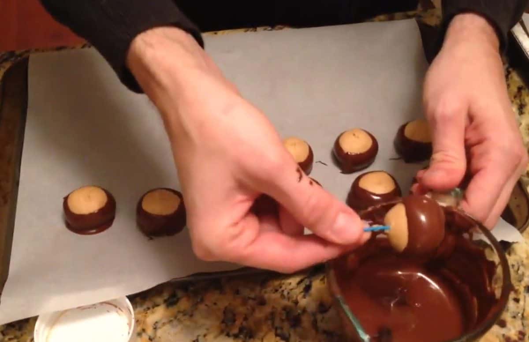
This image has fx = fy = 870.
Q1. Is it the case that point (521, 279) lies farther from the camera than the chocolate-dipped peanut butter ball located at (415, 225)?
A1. yes

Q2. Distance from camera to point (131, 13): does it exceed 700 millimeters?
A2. no

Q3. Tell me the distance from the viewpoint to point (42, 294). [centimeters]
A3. Close to 51.3 centimeters.

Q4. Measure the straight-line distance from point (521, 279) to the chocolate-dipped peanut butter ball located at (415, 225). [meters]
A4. Roughly 0.119 meters in a straight line.

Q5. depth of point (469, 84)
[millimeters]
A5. 479 millimeters from the camera.

